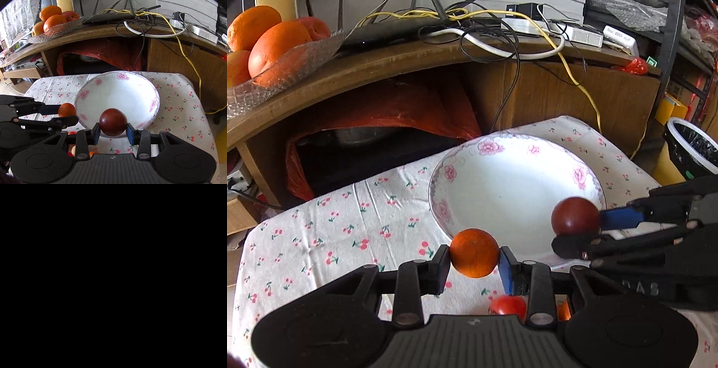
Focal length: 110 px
**Where along the depth axis is the dark red fruit @ (113, 121), counting from the camera in centimeters? No need to be exact.**
13cm.

**Where along the depth axis is the cherry-print tablecloth @ (177, 99), counting from the camera in centimeters? No need to be exact.**
23cm.

**Where along the depth axis is the big floral plate @ (154, 102), counting from the camera in centimeters? No need to be exact.**
20cm.

**Where along the depth axis is point (187, 93), counting from the camera in centimeters? No need to be exact.**
23cm.

